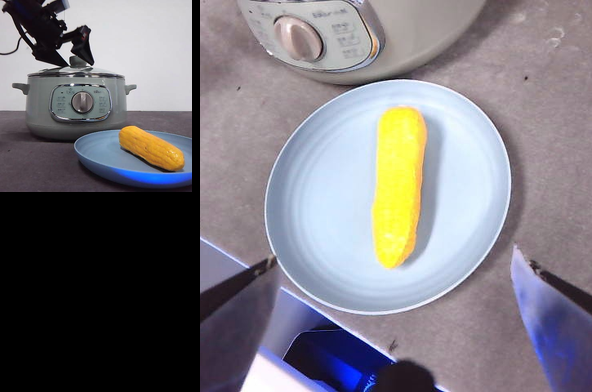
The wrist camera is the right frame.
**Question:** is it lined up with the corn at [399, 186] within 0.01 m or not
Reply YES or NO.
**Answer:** NO

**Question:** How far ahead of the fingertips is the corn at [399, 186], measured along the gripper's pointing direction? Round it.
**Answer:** 0.14 m

